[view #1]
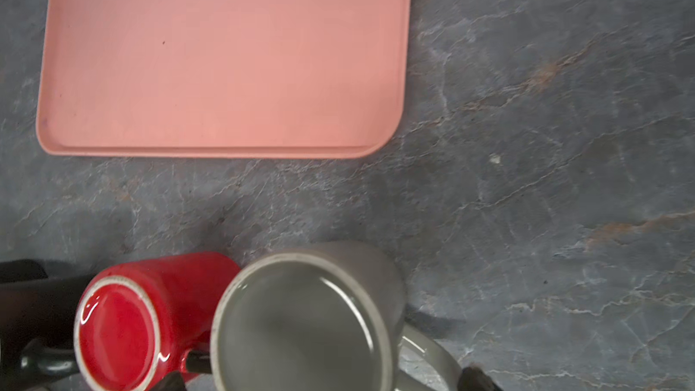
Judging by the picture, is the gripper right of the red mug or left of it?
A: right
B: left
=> A
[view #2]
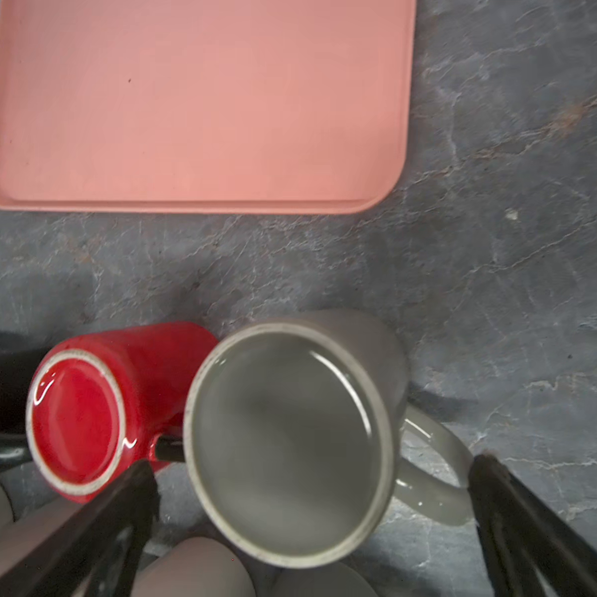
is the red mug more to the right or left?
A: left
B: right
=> A
